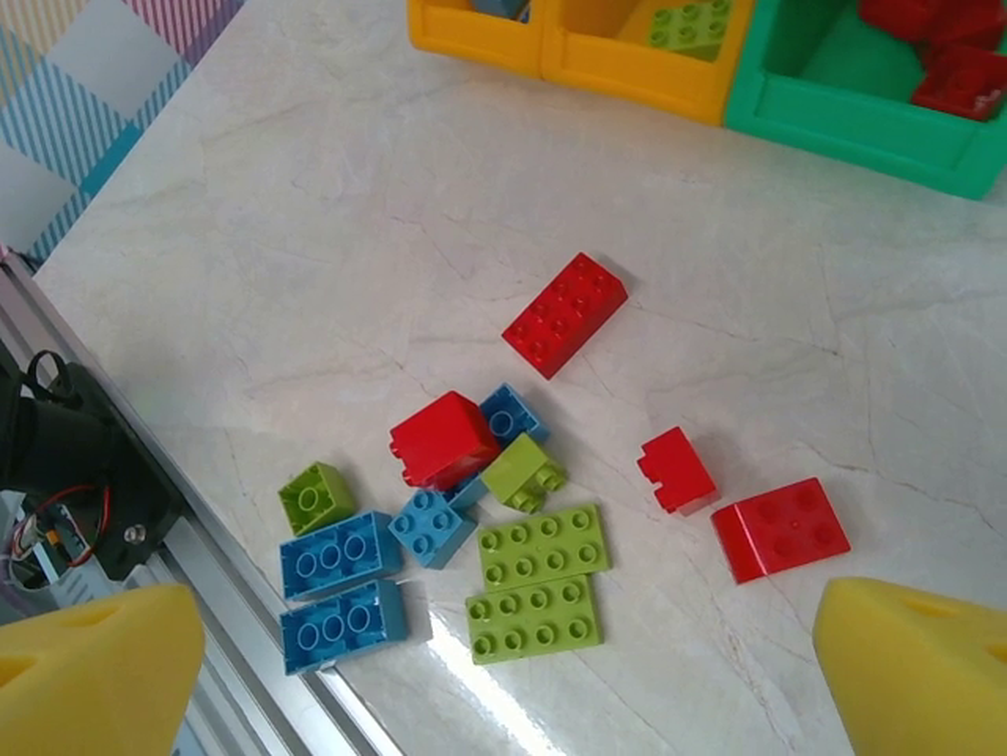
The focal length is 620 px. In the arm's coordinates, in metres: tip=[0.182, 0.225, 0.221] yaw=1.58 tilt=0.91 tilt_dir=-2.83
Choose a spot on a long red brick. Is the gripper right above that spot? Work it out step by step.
Long red brick: pixel (564, 314)
Where the gripper would land: (674, 627)
Gap right in the image ≈ -0.038 m
Gap up in the image ≈ 0.155 m
Image right, in the arm's axes = (cos(yaw), sin(yaw)) = (cos(1.58), sin(1.58)) = (-0.009, 1.000)
Image up, in the arm's axes = (-sin(yaw), cos(yaw)) = (-1.000, -0.009)
Move = gap right · image right + gap up · image up = -0.038 · (-0.009, 1.000) + 0.155 · (-1.000, -0.009) = (-0.155, -0.039) m
New position = tip + move = (0.182, 0.225) + (-0.155, -0.039) = (0.027, 0.186) m
Distance to move = √((-0.155)² + (-0.039)²) = 0.160 m
Lined up (within 0.02 m)? 0.160 ≥ 0.02, so no
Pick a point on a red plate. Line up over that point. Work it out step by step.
Red plate: pixel (778, 529)
Where the gripper would land: (674, 627)
Gap right in the image ≈ 0.048 m
Gap up in the image ≈ 0.037 m
Image right, in the arm's axes = (cos(yaw), sin(yaw)) = (cos(1.58), sin(1.58)) = (-0.009, 1.000)
Image up, in the arm's axes = (-sin(yaw), cos(yaw)) = (-1.000, -0.009)
Move = gap right · image right + gap up · image up = 0.048 · (-0.009, 1.000) + 0.037 · (-1.000, -0.009) = (-0.037, 0.048) m
New position = tip + move = (0.182, 0.225) + (-0.037, 0.048) = (0.145, 0.273) m
Distance to move = √((-0.037)² + 0.048²) = 0.061 m
Already lined up (within 0.02 m)? 0.061 ≥ 0.02, so no
